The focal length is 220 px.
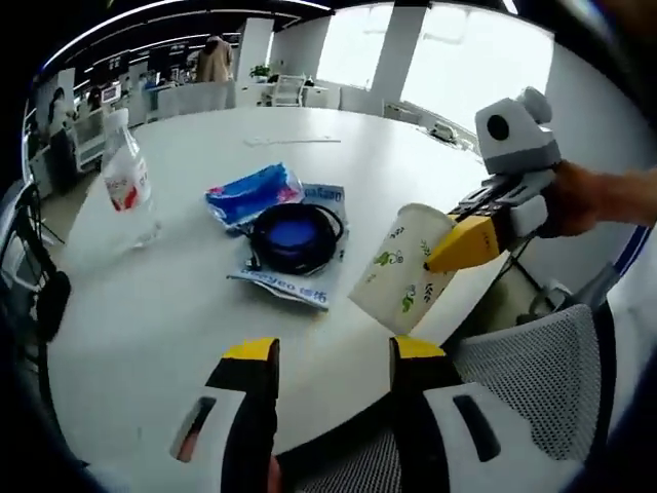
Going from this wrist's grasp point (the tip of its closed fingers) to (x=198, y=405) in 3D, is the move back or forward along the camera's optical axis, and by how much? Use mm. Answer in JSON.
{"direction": "back", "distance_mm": 80}

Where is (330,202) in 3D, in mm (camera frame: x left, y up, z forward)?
(8, 64, 322)

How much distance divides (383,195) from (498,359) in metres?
0.341

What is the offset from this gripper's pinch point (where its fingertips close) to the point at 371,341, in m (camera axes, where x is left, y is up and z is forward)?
(-0.037, -0.041, 0.068)

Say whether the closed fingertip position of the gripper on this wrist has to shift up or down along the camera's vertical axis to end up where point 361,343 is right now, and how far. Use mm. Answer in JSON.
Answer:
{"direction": "down", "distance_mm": 42}

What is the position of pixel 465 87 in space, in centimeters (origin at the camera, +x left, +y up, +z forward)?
(-151.5, 183.3, 167.8)

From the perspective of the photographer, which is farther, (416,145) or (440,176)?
(416,145)

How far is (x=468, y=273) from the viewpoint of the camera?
29.6 cm

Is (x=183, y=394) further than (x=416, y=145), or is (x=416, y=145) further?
(x=416, y=145)

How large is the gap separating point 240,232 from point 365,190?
0.251m

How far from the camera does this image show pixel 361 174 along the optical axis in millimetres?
460

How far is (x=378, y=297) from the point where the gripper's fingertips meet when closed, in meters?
0.035

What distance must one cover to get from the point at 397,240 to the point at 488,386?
17.0cm

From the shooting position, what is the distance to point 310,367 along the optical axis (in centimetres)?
16.3

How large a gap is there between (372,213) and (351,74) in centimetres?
384.5

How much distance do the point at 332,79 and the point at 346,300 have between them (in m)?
4.391

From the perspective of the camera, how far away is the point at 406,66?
2.064 metres

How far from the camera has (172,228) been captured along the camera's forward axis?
233mm

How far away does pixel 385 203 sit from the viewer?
0.385m

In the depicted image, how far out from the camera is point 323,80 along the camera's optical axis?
333.3cm

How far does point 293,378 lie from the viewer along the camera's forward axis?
152 mm

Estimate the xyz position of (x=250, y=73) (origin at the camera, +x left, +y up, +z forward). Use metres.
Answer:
(1.395, 2.844, 2.551)

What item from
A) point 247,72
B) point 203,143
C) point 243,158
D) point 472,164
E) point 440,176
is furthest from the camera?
point 247,72

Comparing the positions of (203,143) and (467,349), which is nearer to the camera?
(467,349)

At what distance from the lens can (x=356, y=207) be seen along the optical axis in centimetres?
35.2

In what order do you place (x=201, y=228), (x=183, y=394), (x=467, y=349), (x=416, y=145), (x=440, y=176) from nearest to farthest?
(x=183, y=394) → (x=467, y=349) → (x=201, y=228) → (x=440, y=176) → (x=416, y=145)

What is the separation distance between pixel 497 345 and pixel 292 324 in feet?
0.701
